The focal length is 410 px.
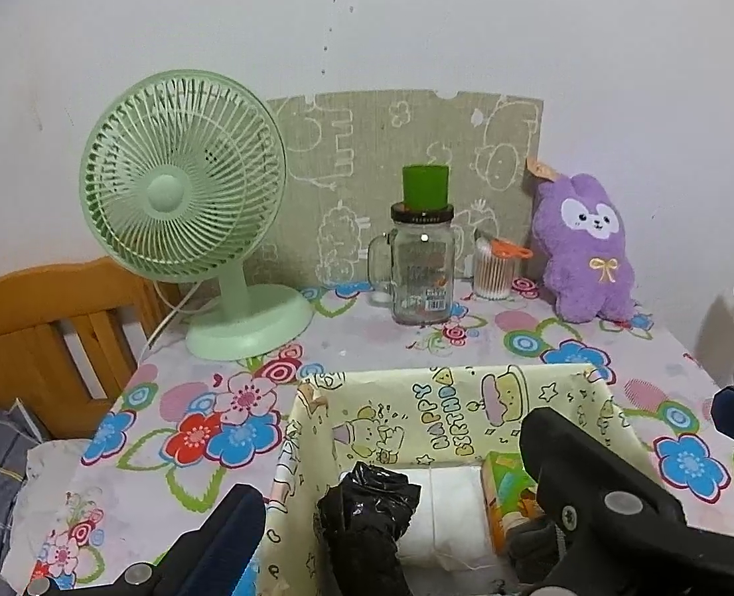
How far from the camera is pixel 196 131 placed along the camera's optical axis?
313 mm

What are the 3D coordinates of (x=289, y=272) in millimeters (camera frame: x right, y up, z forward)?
(-118, 41, 618)

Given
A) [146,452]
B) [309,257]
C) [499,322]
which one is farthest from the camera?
[309,257]

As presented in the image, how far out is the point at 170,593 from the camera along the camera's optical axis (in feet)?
0.193

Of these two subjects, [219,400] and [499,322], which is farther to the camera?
[499,322]

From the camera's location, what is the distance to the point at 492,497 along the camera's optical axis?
0.739 feet

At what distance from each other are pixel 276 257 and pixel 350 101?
25.0cm

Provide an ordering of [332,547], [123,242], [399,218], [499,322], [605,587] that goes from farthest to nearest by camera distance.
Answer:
[499,322] > [399,218] > [123,242] > [332,547] > [605,587]

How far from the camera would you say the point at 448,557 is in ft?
0.634

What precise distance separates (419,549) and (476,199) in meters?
0.486

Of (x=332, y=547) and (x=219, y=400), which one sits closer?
(x=332, y=547)

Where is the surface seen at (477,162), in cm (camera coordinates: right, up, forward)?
(14.9, 19.8, 54.6)

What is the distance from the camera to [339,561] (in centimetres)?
18.0

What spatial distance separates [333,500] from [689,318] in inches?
31.96

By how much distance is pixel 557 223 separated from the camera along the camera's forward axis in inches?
19.40

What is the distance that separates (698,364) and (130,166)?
2.140 feet

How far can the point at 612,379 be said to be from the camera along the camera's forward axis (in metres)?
0.366

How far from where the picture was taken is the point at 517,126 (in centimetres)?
51.9

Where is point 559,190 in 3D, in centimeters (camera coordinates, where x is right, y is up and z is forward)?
(25.6, 15.9, 50.8)

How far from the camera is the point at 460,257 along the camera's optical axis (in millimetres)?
607

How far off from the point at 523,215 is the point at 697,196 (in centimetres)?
35.3

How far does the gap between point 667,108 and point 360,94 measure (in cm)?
48.1

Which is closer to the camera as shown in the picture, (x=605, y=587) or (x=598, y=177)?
(x=605, y=587)
